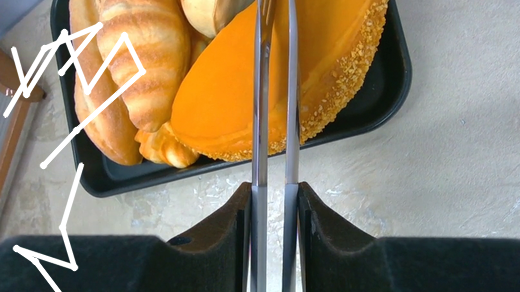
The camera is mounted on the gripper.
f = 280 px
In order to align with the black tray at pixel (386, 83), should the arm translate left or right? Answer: Easy: right.
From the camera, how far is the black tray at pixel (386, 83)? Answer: It's roughly 19.5 centimeters from the lens.
